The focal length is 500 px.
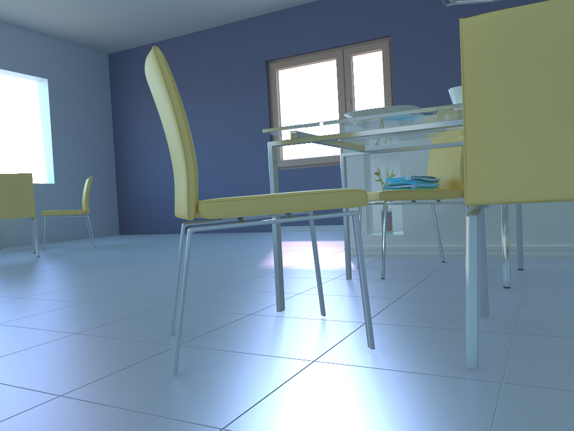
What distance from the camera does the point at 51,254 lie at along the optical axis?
14.1 ft

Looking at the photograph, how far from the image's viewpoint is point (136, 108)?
263 inches

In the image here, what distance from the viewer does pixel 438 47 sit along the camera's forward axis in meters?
4.82

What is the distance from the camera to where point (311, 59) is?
18.0 ft

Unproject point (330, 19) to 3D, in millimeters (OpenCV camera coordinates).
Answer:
(465, -2092, 5323)

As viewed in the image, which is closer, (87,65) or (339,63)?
(339,63)

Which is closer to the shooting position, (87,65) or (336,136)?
(336,136)

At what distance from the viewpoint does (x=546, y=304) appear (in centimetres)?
153

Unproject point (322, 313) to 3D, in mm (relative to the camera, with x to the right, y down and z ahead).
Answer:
(108, 296, 1506)

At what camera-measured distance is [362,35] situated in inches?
204

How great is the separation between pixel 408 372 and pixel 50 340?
1.00 metres

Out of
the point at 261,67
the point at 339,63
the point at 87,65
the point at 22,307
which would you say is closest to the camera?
the point at 22,307

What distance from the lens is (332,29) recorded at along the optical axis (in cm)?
532

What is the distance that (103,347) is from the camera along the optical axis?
1.31 meters

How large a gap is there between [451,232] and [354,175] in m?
0.65

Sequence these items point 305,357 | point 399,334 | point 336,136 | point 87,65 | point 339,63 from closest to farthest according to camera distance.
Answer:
point 305,357 → point 399,334 → point 336,136 → point 339,63 → point 87,65

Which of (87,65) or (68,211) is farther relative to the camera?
(87,65)

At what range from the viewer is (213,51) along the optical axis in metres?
6.05

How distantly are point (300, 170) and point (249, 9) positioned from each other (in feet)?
6.16

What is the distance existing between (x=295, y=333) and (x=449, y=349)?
408mm

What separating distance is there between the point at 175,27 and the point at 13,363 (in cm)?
547

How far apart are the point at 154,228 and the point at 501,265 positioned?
5.11 meters

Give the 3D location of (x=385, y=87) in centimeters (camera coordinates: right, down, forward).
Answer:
(102, -132, 513)
